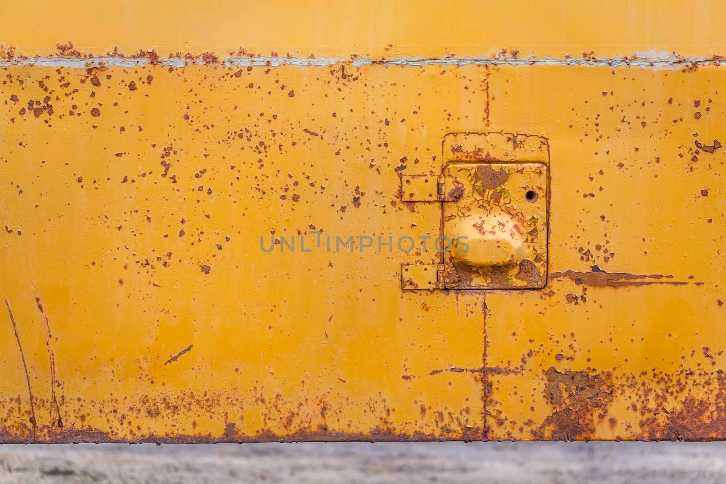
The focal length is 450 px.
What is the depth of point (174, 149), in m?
0.608
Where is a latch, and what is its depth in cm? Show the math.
Location: (483, 226)
Edge pixels: (404, 289), (547, 170)
Span in the image = √((547 − 404)² + (289 − 170)²) = 186 px
Actual span ≈ 25.0 cm
Distance from the camera = focal length × actual span ÷ span in the image = 450 × 25.0 ÷ 186 = 60.5 cm
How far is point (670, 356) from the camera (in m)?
0.615
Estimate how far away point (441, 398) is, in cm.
62.3
